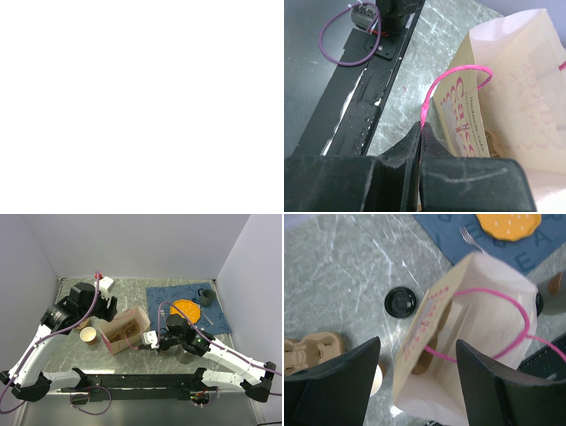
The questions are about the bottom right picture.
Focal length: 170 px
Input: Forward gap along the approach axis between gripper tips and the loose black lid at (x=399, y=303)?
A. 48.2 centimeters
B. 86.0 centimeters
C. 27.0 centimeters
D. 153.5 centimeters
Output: C
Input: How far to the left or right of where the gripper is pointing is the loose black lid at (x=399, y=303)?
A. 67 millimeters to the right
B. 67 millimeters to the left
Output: B
